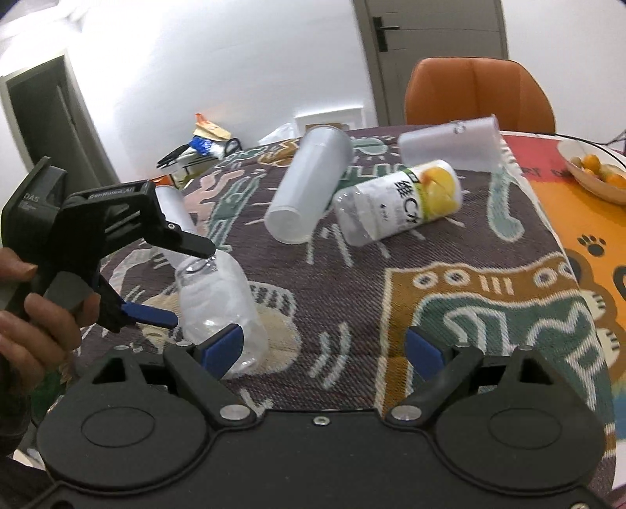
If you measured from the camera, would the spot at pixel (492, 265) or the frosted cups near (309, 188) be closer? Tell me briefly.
It's the spot at pixel (492, 265).
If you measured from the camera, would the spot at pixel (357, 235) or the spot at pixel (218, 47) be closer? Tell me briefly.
It's the spot at pixel (357, 235).
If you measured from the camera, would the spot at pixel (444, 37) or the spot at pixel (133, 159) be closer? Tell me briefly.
It's the spot at pixel (444, 37).
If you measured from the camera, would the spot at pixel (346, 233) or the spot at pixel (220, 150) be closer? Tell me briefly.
It's the spot at pixel (346, 233).
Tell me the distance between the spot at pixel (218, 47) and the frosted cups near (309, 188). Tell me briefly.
Estimated: 191.7 centimeters.
